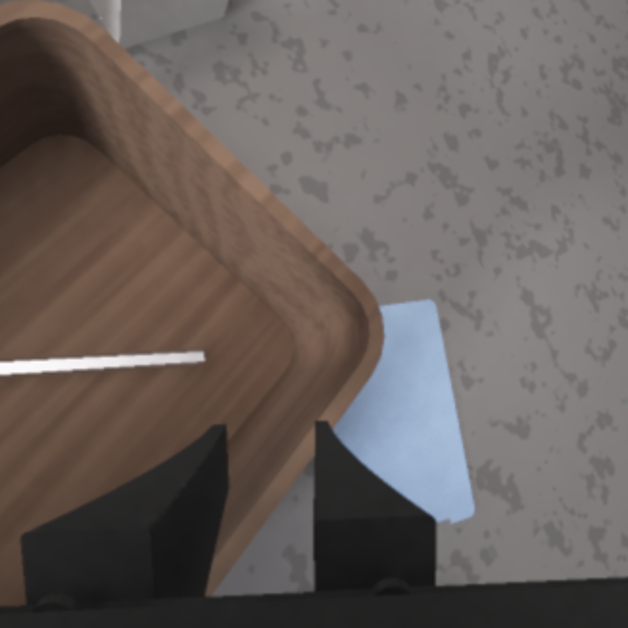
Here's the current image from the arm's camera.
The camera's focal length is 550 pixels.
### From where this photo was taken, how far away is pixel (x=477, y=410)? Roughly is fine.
Pixel (x=477, y=410) is at a depth of 23 cm.

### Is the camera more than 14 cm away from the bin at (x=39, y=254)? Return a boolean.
True

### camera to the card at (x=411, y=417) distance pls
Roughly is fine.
From the lens, the card at (x=411, y=417) is about 22 cm away.

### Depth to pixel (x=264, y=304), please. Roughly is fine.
From the viewpoint of this photo, pixel (x=264, y=304) is 20 cm away.

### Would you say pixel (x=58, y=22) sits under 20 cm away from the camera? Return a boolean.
True

